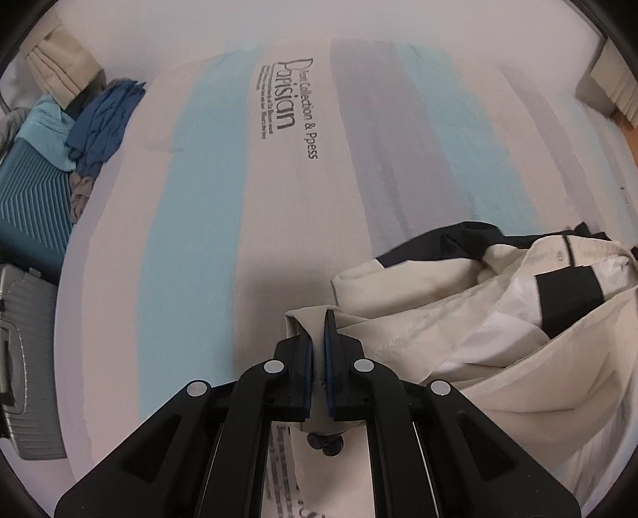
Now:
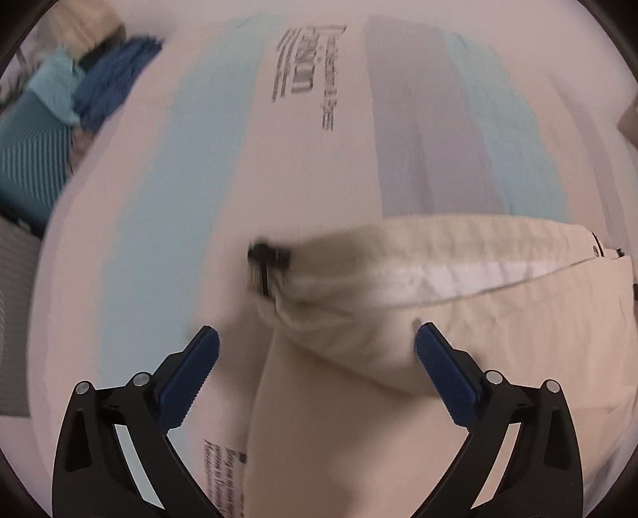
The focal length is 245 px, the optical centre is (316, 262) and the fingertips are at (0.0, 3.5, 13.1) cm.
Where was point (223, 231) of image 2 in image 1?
[241, 257]
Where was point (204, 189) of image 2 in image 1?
[217, 222]
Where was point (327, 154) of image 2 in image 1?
[315, 183]
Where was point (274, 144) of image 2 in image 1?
[270, 178]
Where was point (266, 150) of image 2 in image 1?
[264, 185]
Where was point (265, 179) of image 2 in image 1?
[268, 210]
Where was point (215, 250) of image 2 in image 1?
[237, 274]
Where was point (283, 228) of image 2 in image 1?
[292, 248]
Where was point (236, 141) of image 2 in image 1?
[237, 178]
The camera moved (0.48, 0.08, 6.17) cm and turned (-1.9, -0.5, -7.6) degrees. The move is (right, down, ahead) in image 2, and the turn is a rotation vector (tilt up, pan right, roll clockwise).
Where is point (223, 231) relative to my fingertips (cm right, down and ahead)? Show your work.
In image 1: (241, 257)
Lens distortion: too large to triangulate
Estimated depth ~ 21.3 cm
Right of the camera ~ -8.6 cm
Down from the camera ~ -2.8 cm
Offset = (right, down, depth) - fingertips = (-8.6, -2.8, 21.3) - (0.0, 3.5, 13.1) = (-8.6, -6.3, 8.2) cm
Between the fingers? no
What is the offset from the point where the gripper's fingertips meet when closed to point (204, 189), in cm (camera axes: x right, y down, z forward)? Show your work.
In image 1: (217, 222)
Lens distortion: too large to triangulate
Estimated depth ~ 23.5 cm
Right of the camera ~ -12.0 cm
Down from the camera ~ -7.9 cm
Offset = (right, down, depth) - fingertips = (-12.0, -7.9, 23.5) - (0.0, 3.5, 13.1) = (-12.0, -11.4, 10.4) cm
Between the fingers? no
